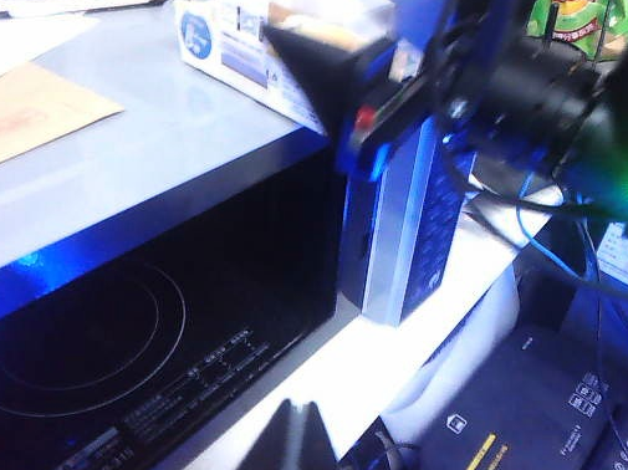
Compared with the fingertips, the brown envelope seen at column 26, row 107 sits off to the side by sixteen centimetres to the left.
Ignoring sideways offset, the brown envelope seen at column 26, row 107 is ahead of the fingertips along the tool axis by twenty-one centimetres.
